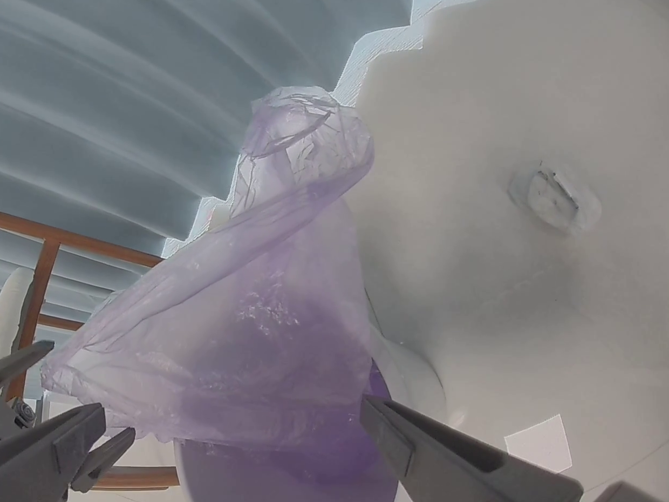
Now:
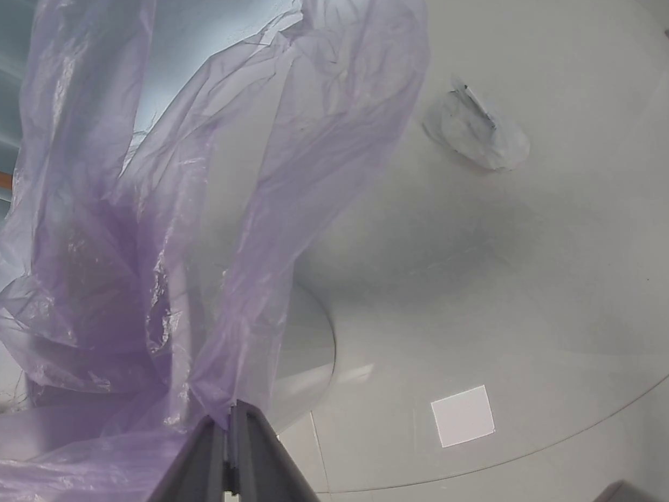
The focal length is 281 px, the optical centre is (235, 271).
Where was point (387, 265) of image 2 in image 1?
[487, 325]
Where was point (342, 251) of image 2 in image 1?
[446, 314]
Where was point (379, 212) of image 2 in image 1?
[476, 278]
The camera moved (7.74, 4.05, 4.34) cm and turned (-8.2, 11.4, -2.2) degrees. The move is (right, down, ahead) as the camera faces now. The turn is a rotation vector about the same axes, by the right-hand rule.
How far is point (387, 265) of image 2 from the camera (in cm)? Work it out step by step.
Same point in image 1: (487, 325)
Lens distortion: too large to triangulate
Depth ≈ 27.9 cm
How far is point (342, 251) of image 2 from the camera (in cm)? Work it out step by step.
Same point in image 1: (446, 314)
Lens distortion: too large to triangulate
Depth ≈ 31.3 cm
